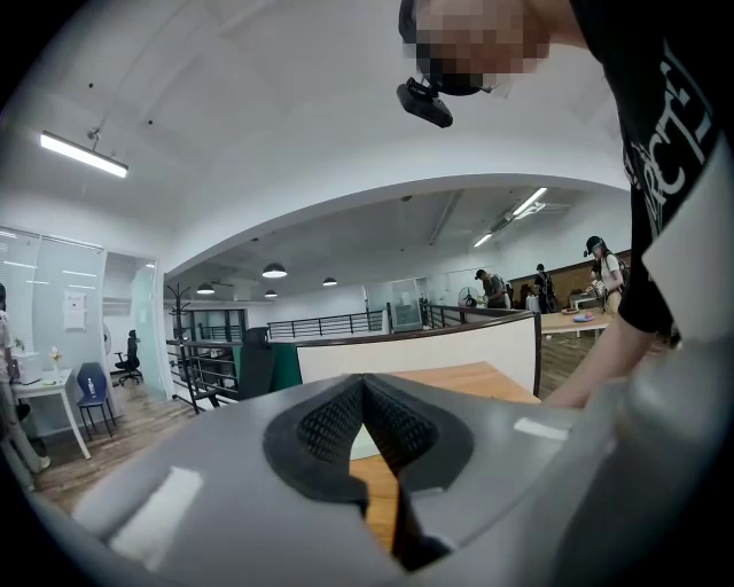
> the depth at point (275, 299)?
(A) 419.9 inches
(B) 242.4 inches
(B)
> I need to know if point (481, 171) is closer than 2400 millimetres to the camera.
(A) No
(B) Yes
(B)
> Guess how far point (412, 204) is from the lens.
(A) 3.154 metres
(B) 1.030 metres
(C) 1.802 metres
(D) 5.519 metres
(A)
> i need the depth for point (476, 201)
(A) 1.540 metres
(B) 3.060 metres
(B)
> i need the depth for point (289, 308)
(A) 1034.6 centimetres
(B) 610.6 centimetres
(B)
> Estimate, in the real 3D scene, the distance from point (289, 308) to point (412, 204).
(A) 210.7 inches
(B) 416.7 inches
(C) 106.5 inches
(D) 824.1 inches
(A)
